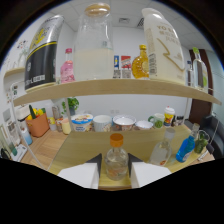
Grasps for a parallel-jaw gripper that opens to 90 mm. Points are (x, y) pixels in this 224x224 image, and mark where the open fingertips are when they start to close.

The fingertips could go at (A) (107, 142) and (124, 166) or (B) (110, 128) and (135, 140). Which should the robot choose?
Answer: A

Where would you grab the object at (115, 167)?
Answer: [[102, 154], [131, 154]]

